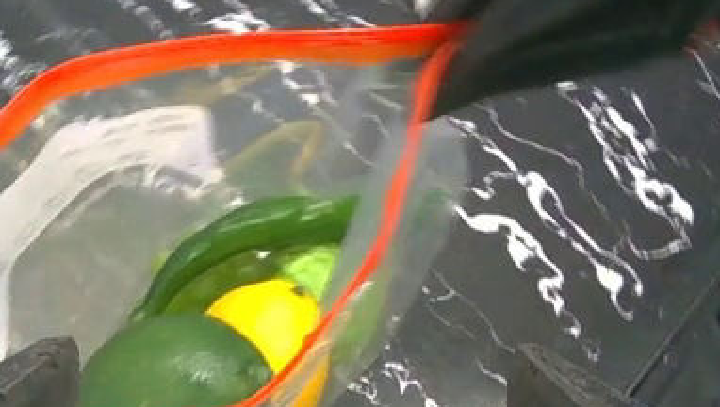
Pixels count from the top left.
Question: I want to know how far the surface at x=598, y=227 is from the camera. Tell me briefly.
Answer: Roughly 21.5 inches.

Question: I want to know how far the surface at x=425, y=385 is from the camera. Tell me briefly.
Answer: Roughly 18.7 inches.

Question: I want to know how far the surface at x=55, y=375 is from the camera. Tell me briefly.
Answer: Roughly 5.1 inches.

